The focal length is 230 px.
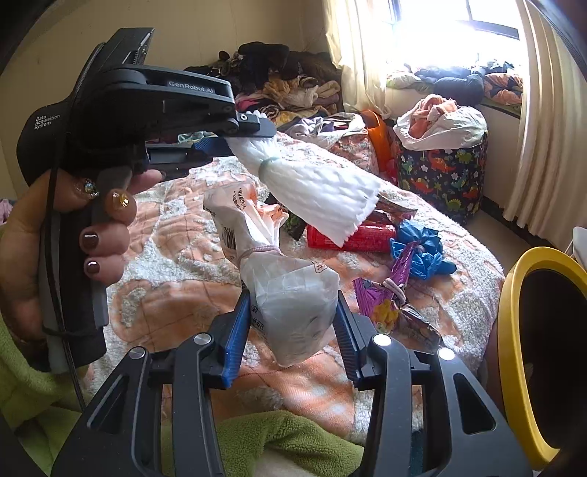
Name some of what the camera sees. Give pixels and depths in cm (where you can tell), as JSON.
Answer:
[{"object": "tied white plastic bag", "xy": [290, 290], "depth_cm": 10.4}, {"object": "yellow-rimmed bin", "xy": [514, 330]}, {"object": "purple wrapper", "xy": [382, 294], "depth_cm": 15.5}, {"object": "blue plastic scrap", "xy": [422, 246], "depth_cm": 19.8}, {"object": "red packet", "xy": [352, 237]}]

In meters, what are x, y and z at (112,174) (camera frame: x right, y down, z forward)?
(-0.103, -0.038, 0.093)

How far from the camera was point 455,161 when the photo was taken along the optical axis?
2.484 feet

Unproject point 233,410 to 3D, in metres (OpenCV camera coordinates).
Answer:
(-0.040, 0.115, 0.117)

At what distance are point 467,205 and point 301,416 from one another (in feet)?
3.909

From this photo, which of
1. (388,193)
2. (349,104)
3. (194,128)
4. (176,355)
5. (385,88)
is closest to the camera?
(176,355)

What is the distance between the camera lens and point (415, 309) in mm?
158

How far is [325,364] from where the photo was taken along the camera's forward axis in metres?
0.144

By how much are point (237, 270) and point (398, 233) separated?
0.171 metres

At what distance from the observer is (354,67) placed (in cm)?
125.3

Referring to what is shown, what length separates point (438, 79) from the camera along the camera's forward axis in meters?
0.895

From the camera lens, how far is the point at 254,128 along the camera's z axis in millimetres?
154

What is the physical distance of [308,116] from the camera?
4.890 ft

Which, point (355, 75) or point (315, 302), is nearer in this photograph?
point (315, 302)

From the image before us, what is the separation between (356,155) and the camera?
1.267 m

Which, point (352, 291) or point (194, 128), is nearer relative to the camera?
point (194, 128)

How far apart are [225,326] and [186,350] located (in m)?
0.021

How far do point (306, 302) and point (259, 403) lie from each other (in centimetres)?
8.4
